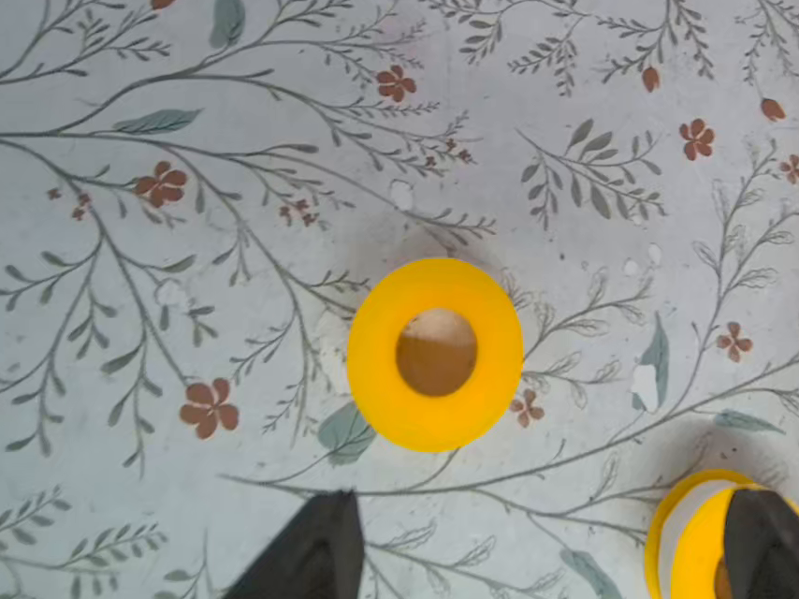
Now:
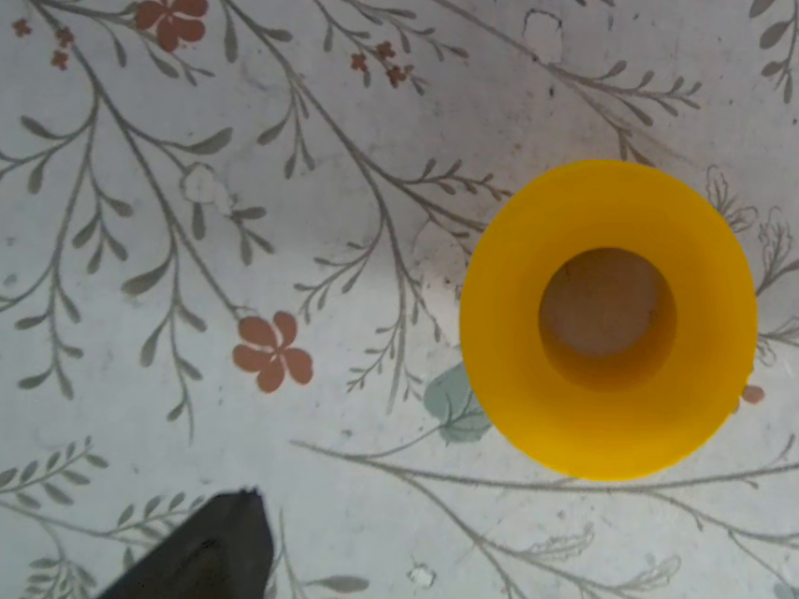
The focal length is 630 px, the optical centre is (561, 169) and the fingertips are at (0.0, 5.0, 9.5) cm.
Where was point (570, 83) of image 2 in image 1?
[417, 222]
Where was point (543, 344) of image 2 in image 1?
[403, 387]
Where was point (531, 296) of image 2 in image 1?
[393, 354]
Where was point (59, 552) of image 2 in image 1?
[16, 587]
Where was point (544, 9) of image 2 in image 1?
[402, 179]
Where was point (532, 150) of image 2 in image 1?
[394, 262]
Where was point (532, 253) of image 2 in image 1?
[394, 325]
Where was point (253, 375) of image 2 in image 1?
[193, 426]
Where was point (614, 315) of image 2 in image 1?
[446, 366]
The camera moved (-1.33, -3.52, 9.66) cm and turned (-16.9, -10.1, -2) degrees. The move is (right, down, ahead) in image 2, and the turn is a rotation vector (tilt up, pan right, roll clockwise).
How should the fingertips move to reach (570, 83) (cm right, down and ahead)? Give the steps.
Same point in image 1: (417, 222)
Lens distortion: small, but non-square pixels can throw off triangulation
Depth ≈ 14.1 cm
Right of the camera = (x − centre x) × depth / focal length = (570 − 561) × 14.1 / 630 = 0.2 cm
Down from the camera = (y − centre y) × depth / focal length = (83 − 169) × 14.1 / 630 = -1.9 cm
Offset = (right, down, depth) − fingertips = (0.2, -1.9, 14.1) − (0.0, 5.0, 9.5) = (0.2, -6.9, 4.6) cm
Between the fingers? no
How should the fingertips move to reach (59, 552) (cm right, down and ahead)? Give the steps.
Same point in image 1: (16, 587)
Lens distortion: small
Without the rotation = (16, 587) rotated by (16.9, 10.1, 2) degrees = (227, 315)
Disparity in y = 315 − 552 = -237 px
Pixels from centre = 315 − 169 = 146 px
Depth = (focal length × move down − pixels from centre × move ahead) / disparity = (630 × (-3.52) − 146 × 9.66) / (-237) = (-2217.6 − 1410.36) / (-237) = -3627.96 / (-237) = 15.3 cm
Right of the camera ≈ -12.2 cm
Down from the camera ≈ 8.8 cm
Offset = (right, down, depth) − fingertips = (-12.2, 8.8, 15.3) − (0.0, 5.0, 9.5) = (-12.2, 3.8, 5.8) cm
Between the fingers? no
